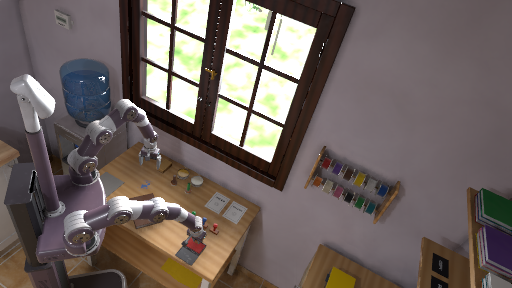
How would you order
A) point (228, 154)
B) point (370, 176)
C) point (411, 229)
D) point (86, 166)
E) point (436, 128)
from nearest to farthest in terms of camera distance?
1. point (436, 128)
2. point (86, 166)
3. point (370, 176)
4. point (411, 229)
5. point (228, 154)

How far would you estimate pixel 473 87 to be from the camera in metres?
1.335

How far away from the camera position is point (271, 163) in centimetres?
201.4

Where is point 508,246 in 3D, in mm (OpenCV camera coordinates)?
(790, 321, 1065)

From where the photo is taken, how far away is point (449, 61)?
1325mm

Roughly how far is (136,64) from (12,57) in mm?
1039

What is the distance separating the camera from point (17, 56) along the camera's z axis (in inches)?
95.58

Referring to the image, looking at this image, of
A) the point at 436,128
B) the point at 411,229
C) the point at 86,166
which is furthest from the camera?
the point at 411,229

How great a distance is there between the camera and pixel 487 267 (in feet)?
3.351

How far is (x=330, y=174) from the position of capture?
6.097ft

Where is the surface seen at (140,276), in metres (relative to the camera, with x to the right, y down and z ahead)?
(-0.863, 0.990, 2.544)

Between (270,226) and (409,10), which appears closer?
(409,10)

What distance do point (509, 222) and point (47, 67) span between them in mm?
2857

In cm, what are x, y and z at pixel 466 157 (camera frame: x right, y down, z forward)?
(91.9, 5.9, 148.6)

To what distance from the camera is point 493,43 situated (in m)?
1.233

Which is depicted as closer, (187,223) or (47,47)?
(187,223)

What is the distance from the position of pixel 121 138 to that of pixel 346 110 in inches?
62.72

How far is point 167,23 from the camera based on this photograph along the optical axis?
72.29 inches

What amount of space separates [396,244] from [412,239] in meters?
0.100

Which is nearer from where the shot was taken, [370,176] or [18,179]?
[18,179]

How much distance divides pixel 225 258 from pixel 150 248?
28.65 inches

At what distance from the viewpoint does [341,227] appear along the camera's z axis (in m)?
2.023

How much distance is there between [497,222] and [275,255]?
1.552 meters
